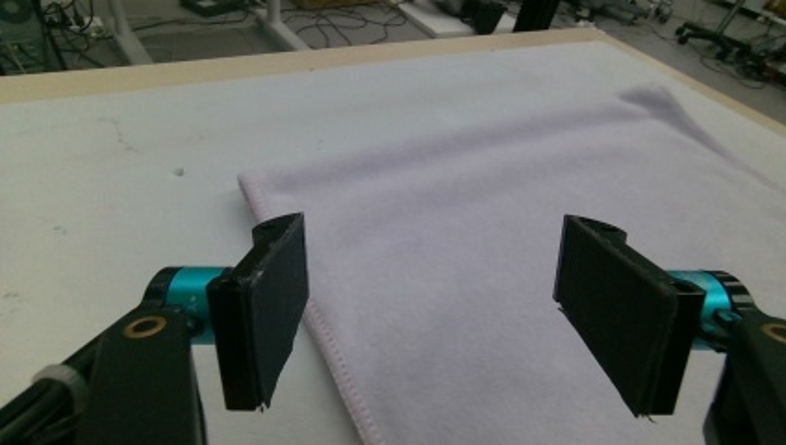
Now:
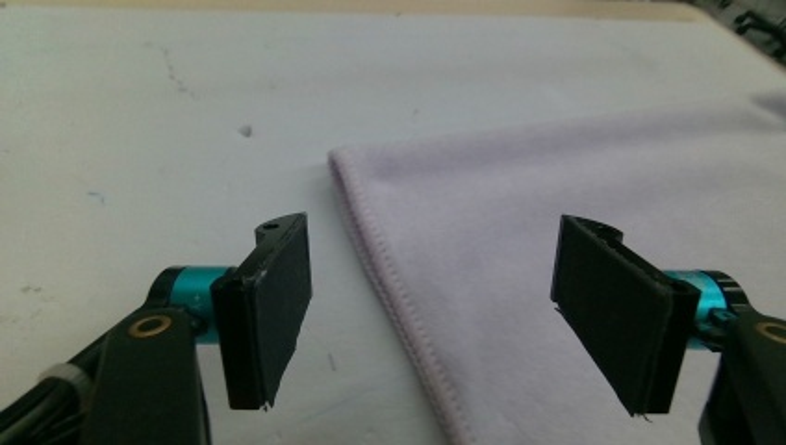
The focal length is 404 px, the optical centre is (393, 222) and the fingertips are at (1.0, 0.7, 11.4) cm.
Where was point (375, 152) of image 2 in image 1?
[275, 172]
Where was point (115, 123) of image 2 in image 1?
[75, 178]
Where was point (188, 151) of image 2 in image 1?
[132, 191]
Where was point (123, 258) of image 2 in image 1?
[82, 271]
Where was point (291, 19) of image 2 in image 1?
[219, 85]
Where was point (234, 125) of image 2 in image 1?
[169, 168]
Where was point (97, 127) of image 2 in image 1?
[60, 182]
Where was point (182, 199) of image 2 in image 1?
[128, 226]
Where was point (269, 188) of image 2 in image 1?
[196, 210]
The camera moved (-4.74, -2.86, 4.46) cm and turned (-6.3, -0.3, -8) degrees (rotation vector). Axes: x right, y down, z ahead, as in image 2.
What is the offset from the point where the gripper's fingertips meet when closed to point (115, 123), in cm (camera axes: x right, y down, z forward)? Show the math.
Match in image 1: (75, 178)
Lens distortion: small
Corrected for the turn = (75, 178) rotated by (6.3, 0.3, 8) degrees = (83, 88)
Parallax in y = 88 − 123 = -35 px
Pixels from centre = 88 − 222 = -134 px
Depth = (focal length × move down − pixels from centre × move ahead) / parallax = (404 × (-2.86) − (-134) × 4.46) / (-35) = (-1155.44 − (-597.64)) / (-35) = -557.8 / (-35) = 15.9 cm
Right of the camera = (x − centre x) × depth / focal length = (115 − 393) × 15.9 / 404 = -10.9 cm
Down from the camera = (y − centre y) × depth / focal length = (123 − 222) × 15.9 / 404 = -3.9 cm
Offset = (right, down, depth) − fingertips = (-10.9, -3.9, 15.9) − (1.0, 0.7, 11.4) = (-11.9, -4.6, 4.5) cm
Would the fingertips close on that exact spot? no
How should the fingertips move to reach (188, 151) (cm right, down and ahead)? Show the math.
Match in image 1: (132, 191)
Lens distortion: small
Corrected for the turn = (132, 191) rotated by (6.3, 0.3, 8) degrees = (140, 109)
Parallax in x = 140 − 188 = -48 px
Pixels from centre = 140 − 393 = -253 px
Depth = (focal length × move right − pixels from centre × move ahead) / parallax = (404 × (-4.74) − (-253) × 4.46) / (-48) = (-1914.96 − (-1128.38)) / (-48) = -786.58 / (-48) = 16.4 cm
Right of the camera = (x − centre x) × depth / focal length = (188 − 393) × 16.4 / 404 = -8.3 cm
Down from the camera = (y − centre y) × depth / focal length = (151 − 222) × 16.4 / 404 = -2.9 cm
Offset = (right, down, depth) − fingertips = (-8.3, -2.9, 16.4) − (1.0, 0.7, 11.4) = (-9.3, -3.6, 5.0) cm
Would the fingertips close on that exact spot? no
